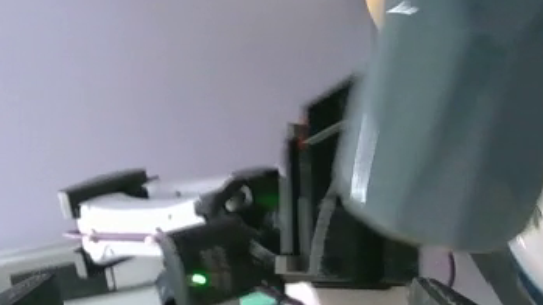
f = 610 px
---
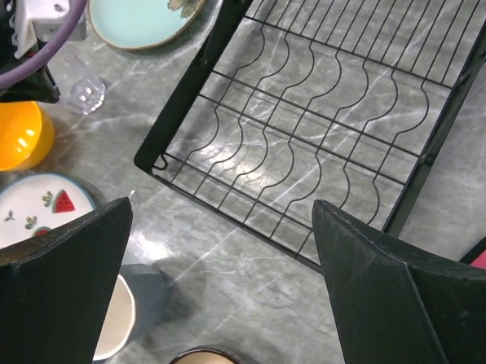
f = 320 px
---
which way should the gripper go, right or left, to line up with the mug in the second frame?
Left

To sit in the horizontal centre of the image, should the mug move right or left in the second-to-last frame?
Left

